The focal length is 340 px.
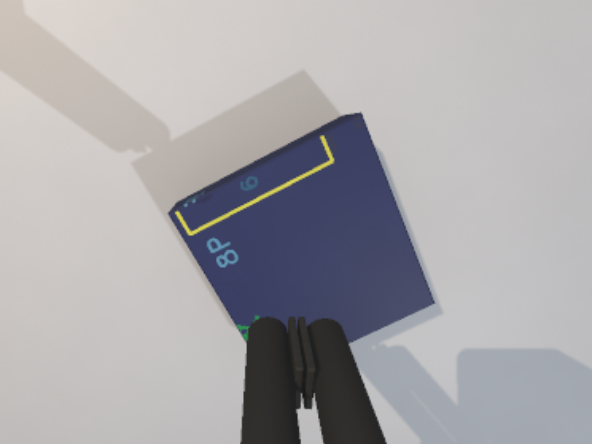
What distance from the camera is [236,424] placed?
0.169 meters

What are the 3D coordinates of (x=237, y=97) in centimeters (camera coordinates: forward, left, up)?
(13.1, 2.3, 4.7)

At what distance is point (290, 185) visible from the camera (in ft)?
0.394

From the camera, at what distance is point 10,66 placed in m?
0.114

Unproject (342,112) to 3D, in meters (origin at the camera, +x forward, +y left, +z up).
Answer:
(0.140, -0.017, 0.043)

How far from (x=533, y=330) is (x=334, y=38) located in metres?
0.167

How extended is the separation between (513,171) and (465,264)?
45 millimetres

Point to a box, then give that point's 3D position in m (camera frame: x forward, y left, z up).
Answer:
[307,236], at (0.126, -0.003, -0.006)

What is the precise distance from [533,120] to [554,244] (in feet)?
0.193

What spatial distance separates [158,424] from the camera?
0.161 metres

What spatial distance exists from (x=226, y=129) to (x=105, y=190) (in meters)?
0.054

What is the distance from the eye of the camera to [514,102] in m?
0.152

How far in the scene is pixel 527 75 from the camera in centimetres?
15.0

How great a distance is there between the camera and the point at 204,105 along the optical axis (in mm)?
130

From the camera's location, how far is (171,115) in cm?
12.8
